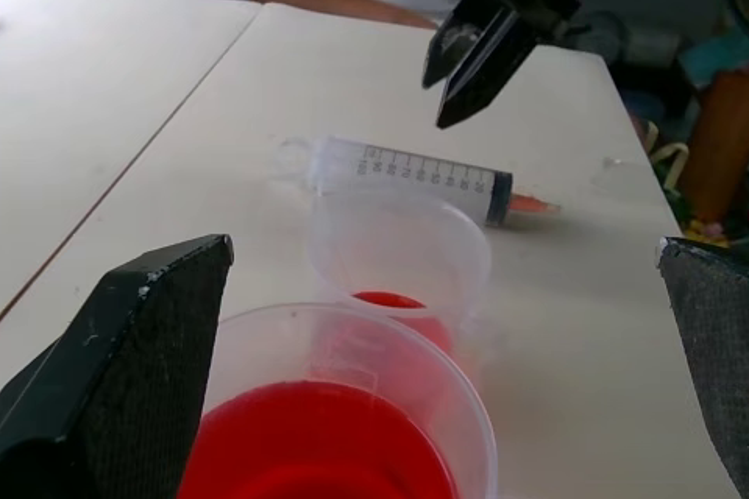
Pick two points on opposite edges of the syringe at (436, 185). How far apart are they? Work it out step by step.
Actual size ≈ 17.5 cm
Opposite edges: (310, 161), (558, 210)
Size in the image = sqrt((558 - 310)^2 + (210 - 161)^2) = 253 px
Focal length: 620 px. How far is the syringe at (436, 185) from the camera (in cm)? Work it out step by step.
Distance from the camera = focal length * actual size / size in the image = 620 * 17.5 / 253 = 42.9 cm
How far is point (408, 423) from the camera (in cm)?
19.5
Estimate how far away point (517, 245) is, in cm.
39.2
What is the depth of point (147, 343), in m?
0.070
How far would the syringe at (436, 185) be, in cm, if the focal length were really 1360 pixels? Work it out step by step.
Distance from the camera = focal length * actual size / size in the image = 1360 * 17.5 / 253 = 94.1 cm
